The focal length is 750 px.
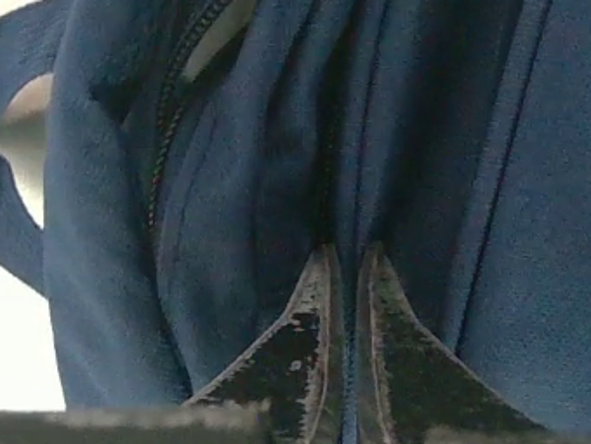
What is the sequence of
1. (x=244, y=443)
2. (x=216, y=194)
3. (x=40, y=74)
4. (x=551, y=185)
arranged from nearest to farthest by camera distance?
(x=244, y=443), (x=551, y=185), (x=216, y=194), (x=40, y=74)

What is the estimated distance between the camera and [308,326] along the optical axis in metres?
0.106

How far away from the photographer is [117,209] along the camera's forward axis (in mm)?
150

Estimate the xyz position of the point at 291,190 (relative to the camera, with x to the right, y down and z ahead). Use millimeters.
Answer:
(-1, -6, 151)

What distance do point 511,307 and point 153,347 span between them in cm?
7.0

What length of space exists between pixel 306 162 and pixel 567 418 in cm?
6.9

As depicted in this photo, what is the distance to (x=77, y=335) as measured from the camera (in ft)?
0.542

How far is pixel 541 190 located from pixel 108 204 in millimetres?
82

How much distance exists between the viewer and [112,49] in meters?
0.146

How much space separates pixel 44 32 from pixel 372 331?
12.2 cm

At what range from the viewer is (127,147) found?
0.497 feet

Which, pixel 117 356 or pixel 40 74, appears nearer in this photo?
pixel 117 356

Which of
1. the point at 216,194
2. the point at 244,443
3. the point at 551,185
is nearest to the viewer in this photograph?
the point at 244,443

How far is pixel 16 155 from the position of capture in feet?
0.643

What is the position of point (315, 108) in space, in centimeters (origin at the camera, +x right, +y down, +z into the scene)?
(0.4, -2.2, 14.8)

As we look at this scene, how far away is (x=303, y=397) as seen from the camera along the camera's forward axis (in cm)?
8.2

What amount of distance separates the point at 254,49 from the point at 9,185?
86mm

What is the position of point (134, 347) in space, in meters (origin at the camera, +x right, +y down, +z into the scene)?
(-0.031, 0.024, 0.152)

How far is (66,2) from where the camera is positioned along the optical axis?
0.179 m

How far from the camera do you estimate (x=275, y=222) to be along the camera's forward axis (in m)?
0.151

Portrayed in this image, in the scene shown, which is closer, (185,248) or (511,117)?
(511,117)

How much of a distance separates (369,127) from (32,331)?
0.121m
